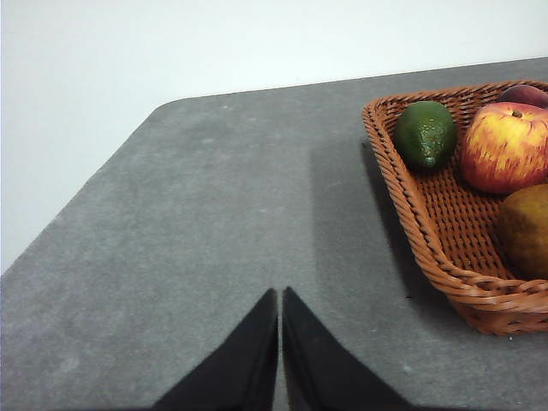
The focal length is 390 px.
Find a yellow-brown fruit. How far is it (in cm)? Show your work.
Pixel: (525, 229)
Edge pixels: (522, 188), (522, 273)
Size in the image = 273 - 188 = 85 px
Actual size ≈ 5.6 cm
Distance from the camera = focal length * actual size / size in the image = 390 * 5.6 / 85 = 25.7 cm
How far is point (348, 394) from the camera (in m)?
0.070
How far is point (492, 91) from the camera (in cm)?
39.9
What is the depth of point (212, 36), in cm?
66.9
